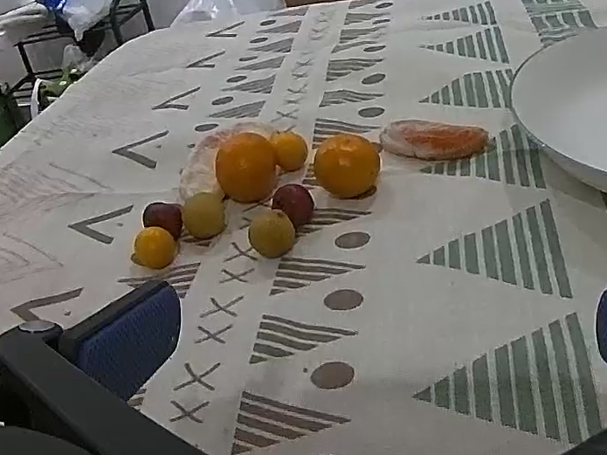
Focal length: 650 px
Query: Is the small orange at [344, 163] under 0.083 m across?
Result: yes
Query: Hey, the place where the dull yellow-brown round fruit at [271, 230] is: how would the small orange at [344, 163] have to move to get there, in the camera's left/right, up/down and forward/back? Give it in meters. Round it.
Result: left by 0.04 m, then down by 0.03 m, then back by 0.04 m
